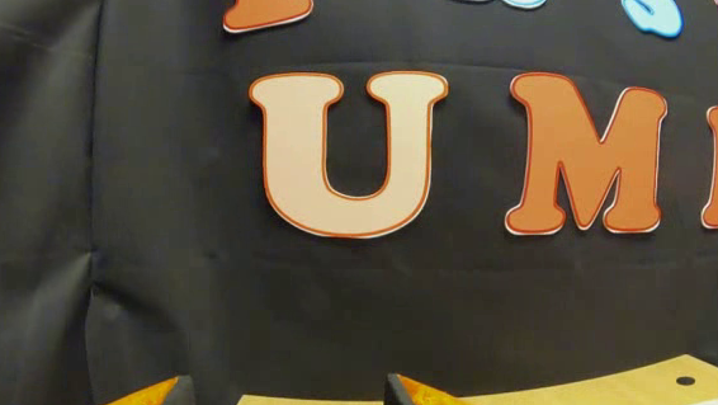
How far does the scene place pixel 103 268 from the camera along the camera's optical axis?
57.7cm

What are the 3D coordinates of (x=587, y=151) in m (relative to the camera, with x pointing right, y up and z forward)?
(0.421, 0.104, 0.652)

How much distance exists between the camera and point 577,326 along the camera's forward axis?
2.392 ft

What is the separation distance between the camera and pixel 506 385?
29.37 inches

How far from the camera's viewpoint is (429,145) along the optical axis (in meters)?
0.66

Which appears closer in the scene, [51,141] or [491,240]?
[51,141]

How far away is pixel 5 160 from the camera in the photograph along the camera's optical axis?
0.42 metres

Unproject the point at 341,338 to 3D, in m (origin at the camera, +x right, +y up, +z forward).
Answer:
(-0.025, -0.280, 0.703)

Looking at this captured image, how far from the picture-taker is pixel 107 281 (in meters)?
0.58

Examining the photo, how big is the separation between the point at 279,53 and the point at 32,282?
0.59 metres

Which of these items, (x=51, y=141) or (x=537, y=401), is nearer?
(x=51, y=141)

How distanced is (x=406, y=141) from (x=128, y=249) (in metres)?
0.51

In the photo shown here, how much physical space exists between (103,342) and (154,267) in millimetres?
181

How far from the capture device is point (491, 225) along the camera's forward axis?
684mm

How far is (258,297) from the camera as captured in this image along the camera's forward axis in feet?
2.20

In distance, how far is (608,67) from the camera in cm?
61.4

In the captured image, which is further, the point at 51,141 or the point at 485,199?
the point at 485,199

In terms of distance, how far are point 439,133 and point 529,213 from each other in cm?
22.4

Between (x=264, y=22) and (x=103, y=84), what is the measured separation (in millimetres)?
319

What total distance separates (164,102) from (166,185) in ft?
0.56

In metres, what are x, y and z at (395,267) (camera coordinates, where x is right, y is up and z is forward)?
(0.064, -0.126, 0.693)
